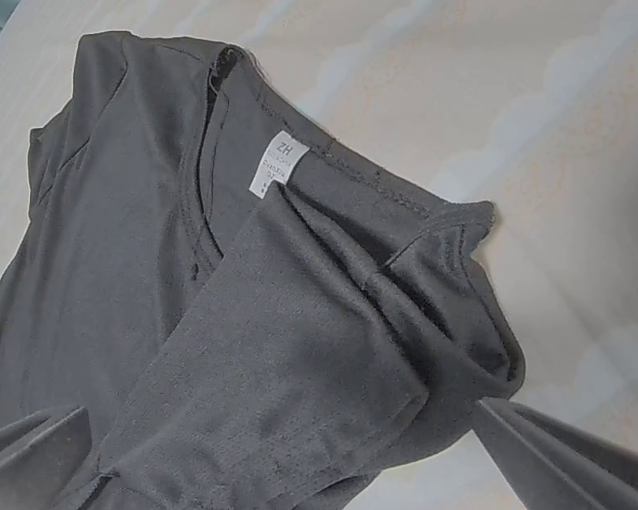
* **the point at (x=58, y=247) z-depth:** 29 centimetres
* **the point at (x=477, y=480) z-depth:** 12 centimetres
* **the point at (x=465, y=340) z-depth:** 12 centimetres
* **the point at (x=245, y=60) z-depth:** 21 centimetres
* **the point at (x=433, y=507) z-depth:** 12 centimetres
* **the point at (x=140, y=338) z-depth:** 21 centimetres
